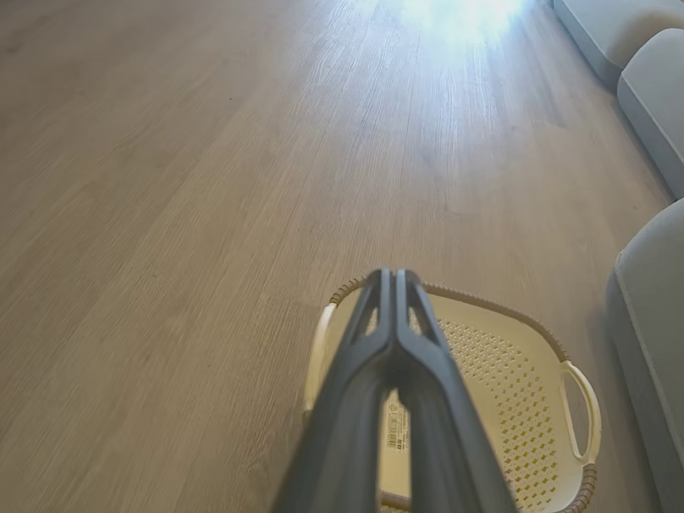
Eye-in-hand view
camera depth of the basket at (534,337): 50 centimeters
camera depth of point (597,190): 104 centimeters
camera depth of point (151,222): 68 centimeters
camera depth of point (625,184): 110 centimeters
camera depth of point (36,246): 61 centimeters
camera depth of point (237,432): 50 centimeters
